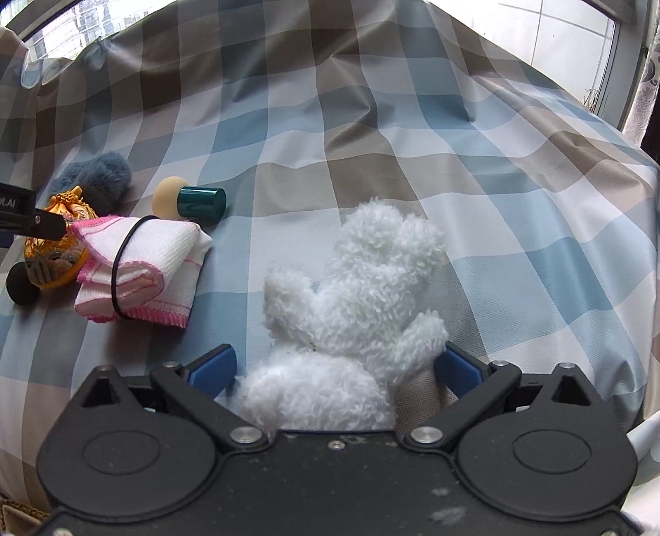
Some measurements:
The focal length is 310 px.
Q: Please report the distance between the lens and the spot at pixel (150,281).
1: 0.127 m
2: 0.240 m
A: 1
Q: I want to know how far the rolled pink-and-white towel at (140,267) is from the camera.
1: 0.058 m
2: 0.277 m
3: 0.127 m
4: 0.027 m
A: 3
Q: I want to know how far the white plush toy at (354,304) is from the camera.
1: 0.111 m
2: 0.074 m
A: 1
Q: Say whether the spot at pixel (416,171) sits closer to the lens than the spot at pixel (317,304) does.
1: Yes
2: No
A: 2
